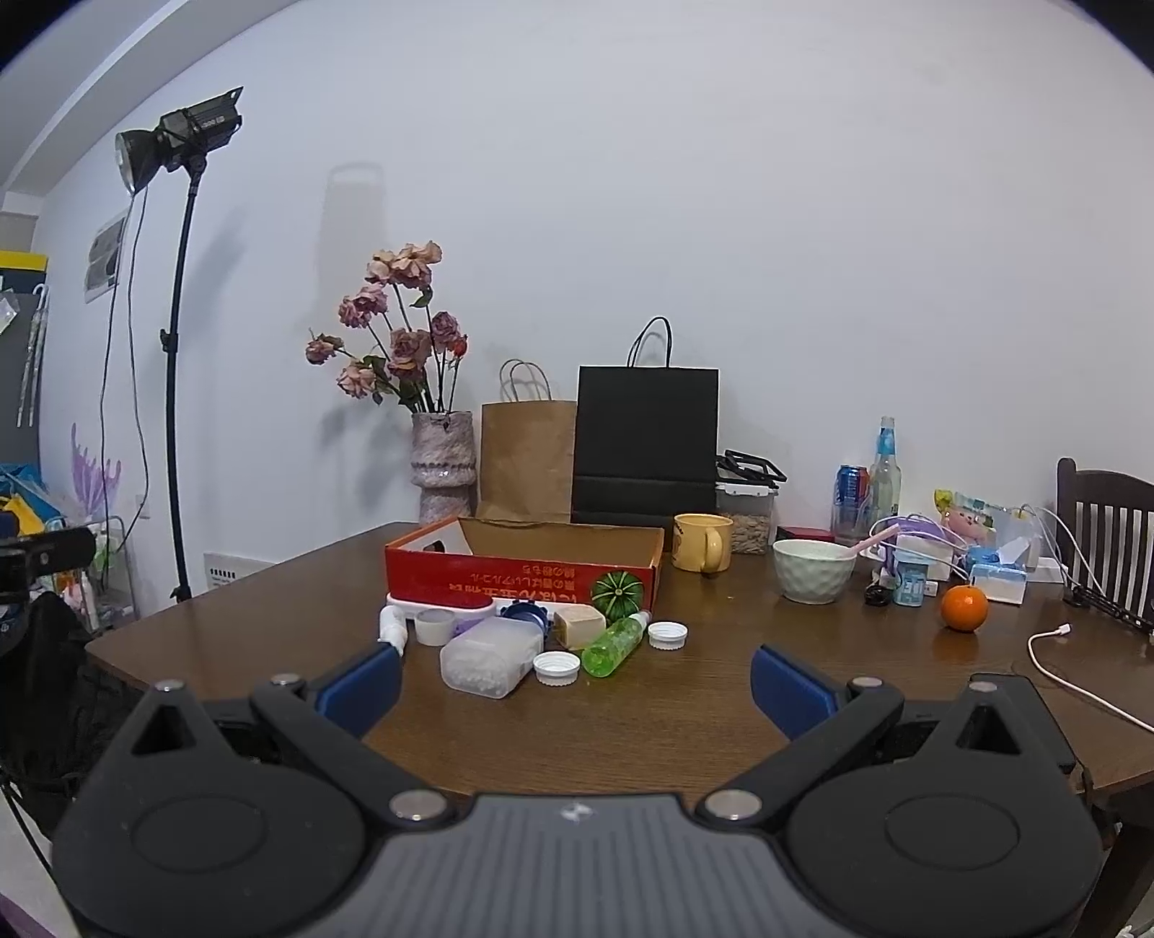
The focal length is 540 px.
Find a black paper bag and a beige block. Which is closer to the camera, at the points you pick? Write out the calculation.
Black paper bag: pixel (645, 444), depth ≈ 94.0 cm
Beige block: pixel (578, 626), depth ≈ 53.0 cm
Compare the depths: 53.0 < 94.0
Closer to the camera: beige block
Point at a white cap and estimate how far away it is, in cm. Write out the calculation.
Position in the image: (555, 666)
Edges: (534, 669), (580, 669)
Apparent size = 580 − 534 = 46 px
Actual size ≈ 4.0 cm
Distance = focal length × actual size / apparent size = 540 × 4.0 / 46 = 47.0 cm
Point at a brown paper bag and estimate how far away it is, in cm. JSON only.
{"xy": [526, 459], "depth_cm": 104.0}
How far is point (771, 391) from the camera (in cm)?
97.4
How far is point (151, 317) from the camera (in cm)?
130.4
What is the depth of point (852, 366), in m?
0.925
